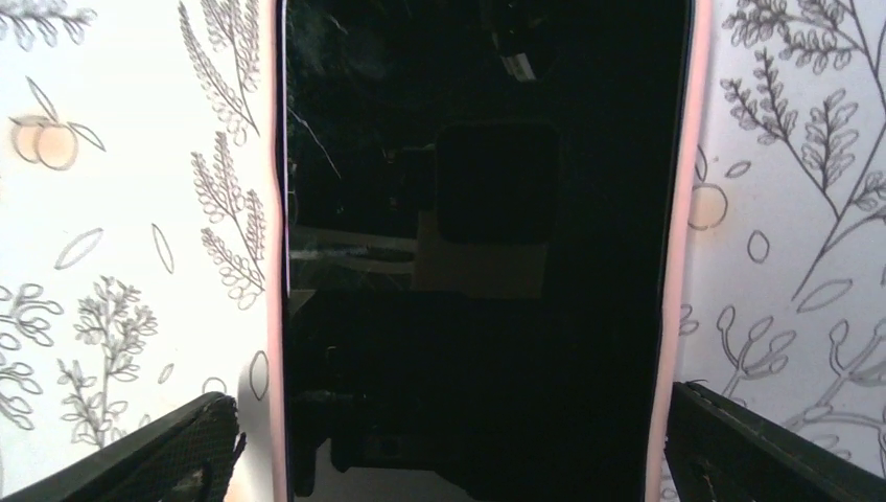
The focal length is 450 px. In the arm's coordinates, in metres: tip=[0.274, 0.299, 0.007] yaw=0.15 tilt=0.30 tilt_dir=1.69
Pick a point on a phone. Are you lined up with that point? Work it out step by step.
Phone: pixel (493, 117)
Spot straight below the gripper: (453, 413)
Error right in the image ≈ 0.008 m
Error up in the image ≈ 0.061 m
Image right, in the arm's axes = (cos(yaw), sin(yaw)) = (cos(0.15), sin(0.15)) = (0.989, 0.149)
Image up, in the arm's axes = (-sin(yaw), cos(yaw)) = (-0.149, 0.989)
Move = error right × image right + error up × image up = 0.008 × (0.989, 0.149) + 0.061 × (-0.149, 0.989) = (-0.001, 0.062) m
Goal = tip + move = (0.274, 0.299) + (-0.001, 0.062) = (0.273, 0.361) m
Distance to move = √((-0.001)² + 0.062²) = 0.062 m
Lined up (within 0.02 m)? 0.062 ≥ 0.02, so no
